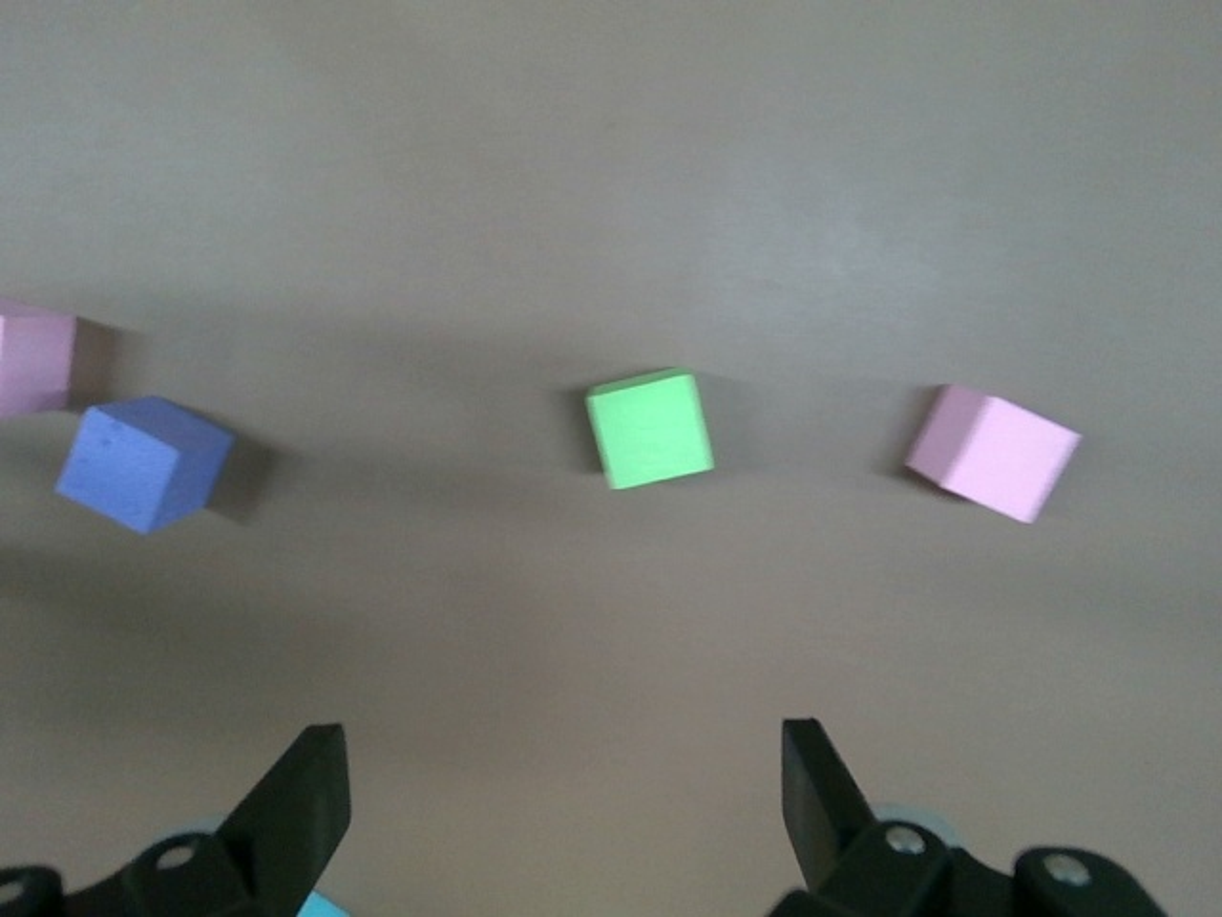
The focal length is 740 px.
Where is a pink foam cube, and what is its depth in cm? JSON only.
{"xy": [995, 453], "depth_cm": 43.3}
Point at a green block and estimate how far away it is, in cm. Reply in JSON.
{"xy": [646, 419], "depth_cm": 43.5}
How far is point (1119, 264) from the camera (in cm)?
45.9
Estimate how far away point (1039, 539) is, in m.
0.50
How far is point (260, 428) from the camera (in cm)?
50.0
